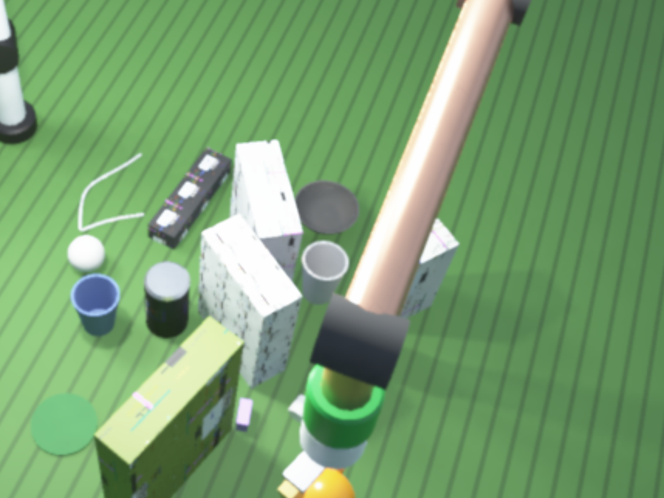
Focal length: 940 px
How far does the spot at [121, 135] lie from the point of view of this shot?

1.62 metres

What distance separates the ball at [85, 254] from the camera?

1.42 metres

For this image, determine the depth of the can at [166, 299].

1.32 metres

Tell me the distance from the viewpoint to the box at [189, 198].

1.52 metres

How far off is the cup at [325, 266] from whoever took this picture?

1.49 metres

